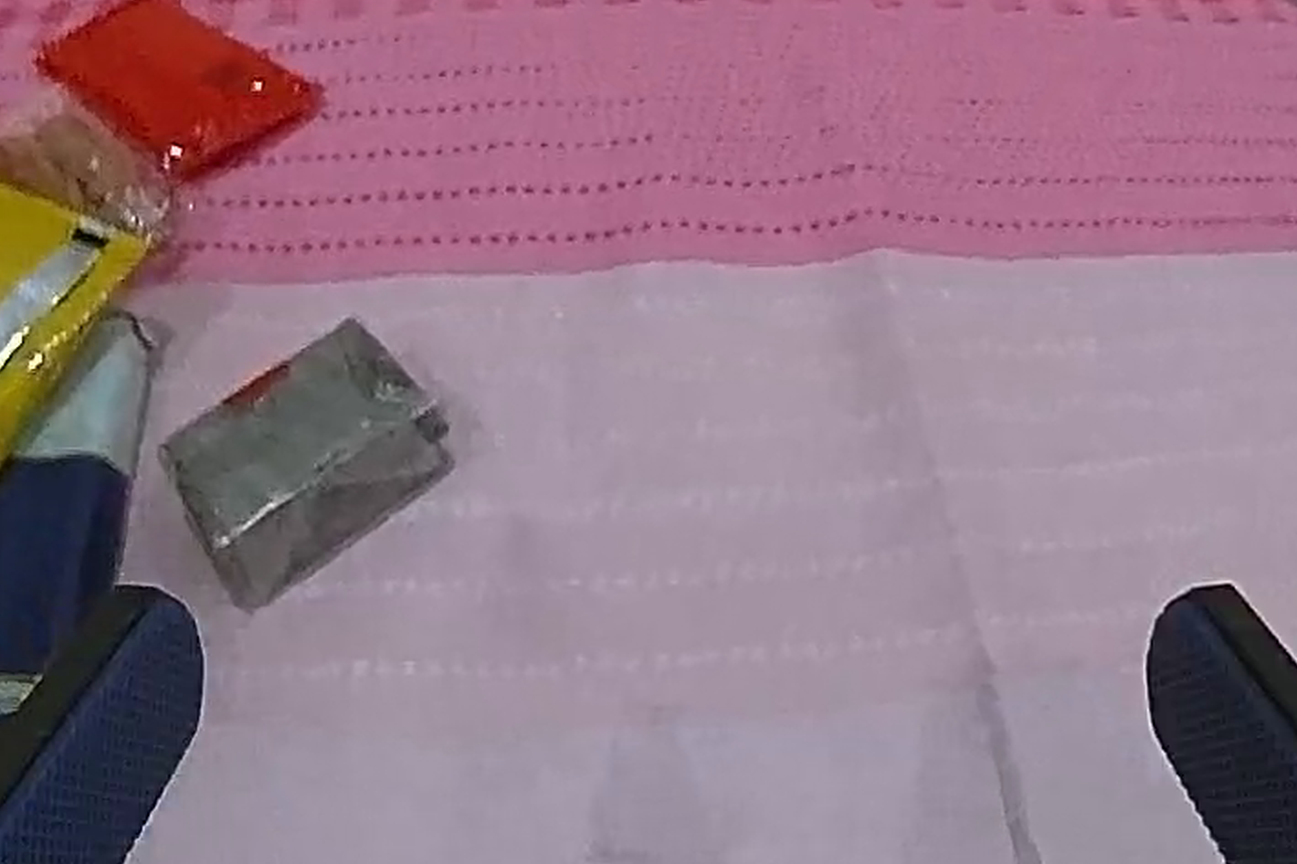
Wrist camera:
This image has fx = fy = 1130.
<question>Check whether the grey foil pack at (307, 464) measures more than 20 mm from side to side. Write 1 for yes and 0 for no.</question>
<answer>1</answer>
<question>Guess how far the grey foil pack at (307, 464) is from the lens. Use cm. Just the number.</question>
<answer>23.4</answer>
